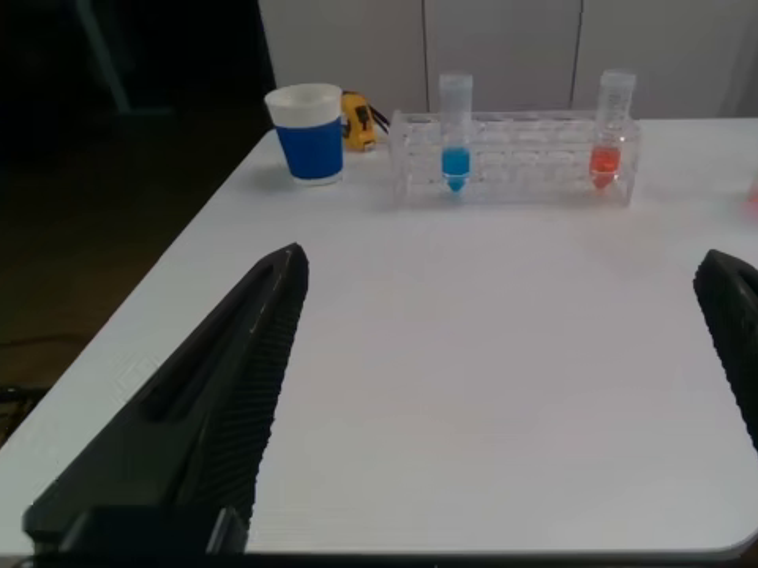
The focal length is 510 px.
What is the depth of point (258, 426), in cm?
8.7
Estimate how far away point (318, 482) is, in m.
0.271
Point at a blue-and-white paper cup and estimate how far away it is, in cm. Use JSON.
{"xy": [302, 103], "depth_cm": 54.7}
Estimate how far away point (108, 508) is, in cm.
6.1
